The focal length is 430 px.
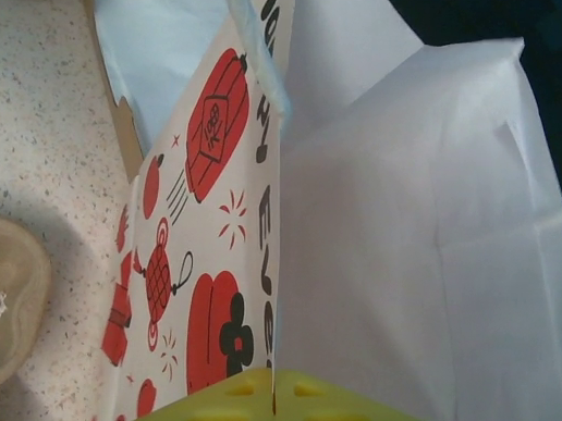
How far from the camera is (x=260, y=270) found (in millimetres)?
112

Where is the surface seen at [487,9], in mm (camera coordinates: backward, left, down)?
(-453, -213, -207)

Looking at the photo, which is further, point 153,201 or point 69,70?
point 69,70

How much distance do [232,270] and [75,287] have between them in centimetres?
21.6

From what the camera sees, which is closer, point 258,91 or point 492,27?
point 258,91

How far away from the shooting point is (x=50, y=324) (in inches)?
11.29

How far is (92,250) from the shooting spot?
0.313 metres

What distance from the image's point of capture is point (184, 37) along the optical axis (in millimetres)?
364

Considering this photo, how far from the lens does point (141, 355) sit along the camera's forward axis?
20.8 cm

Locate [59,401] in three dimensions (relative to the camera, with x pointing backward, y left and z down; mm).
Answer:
(-276, 150, 130)

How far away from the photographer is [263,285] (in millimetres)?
109

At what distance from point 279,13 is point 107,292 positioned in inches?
10.01

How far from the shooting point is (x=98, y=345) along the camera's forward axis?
0.975 ft

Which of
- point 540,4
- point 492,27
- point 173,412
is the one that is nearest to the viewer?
point 173,412

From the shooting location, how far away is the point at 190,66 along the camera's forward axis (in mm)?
356

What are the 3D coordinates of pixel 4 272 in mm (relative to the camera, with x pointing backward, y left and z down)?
(-280, 188, 42)

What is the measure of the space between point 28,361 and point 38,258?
77mm

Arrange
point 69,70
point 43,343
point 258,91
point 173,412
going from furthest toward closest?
1. point 69,70
2. point 43,343
3. point 258,91
4. point 173,412

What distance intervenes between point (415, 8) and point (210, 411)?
20.81 inches

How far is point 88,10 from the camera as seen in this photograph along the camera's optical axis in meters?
0.342

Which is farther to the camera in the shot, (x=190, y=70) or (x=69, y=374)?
(x=190, y=70)

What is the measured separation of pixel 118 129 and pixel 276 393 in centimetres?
30.7

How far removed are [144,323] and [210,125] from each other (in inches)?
4.21
